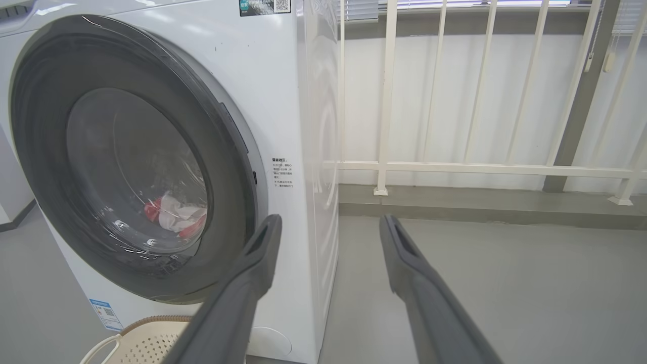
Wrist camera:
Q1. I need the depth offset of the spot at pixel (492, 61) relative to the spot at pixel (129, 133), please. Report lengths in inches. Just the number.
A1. 21.7

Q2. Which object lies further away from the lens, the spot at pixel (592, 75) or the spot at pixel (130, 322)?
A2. spot at pixel (592, 75)

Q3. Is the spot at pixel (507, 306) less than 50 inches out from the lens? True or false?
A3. True

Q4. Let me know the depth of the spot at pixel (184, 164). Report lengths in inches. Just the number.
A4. 18.7

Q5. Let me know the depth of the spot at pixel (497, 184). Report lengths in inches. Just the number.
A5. 48.1

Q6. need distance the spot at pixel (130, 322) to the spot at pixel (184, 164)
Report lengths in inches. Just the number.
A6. 17.3

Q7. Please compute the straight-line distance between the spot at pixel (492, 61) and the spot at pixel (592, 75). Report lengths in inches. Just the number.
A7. 15.9

